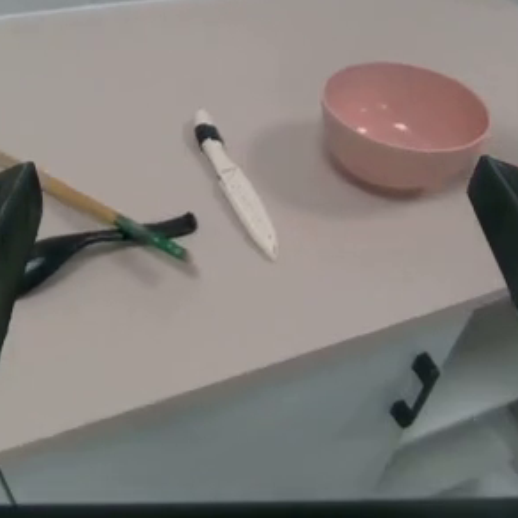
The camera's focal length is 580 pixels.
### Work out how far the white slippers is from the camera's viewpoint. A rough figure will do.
Not found

### At which pixel can you see the bowl, and how far away, in inches?
401,123, 23 inches

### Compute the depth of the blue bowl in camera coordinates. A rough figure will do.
No blue bowl in this image

### Point to a knife.
245,213

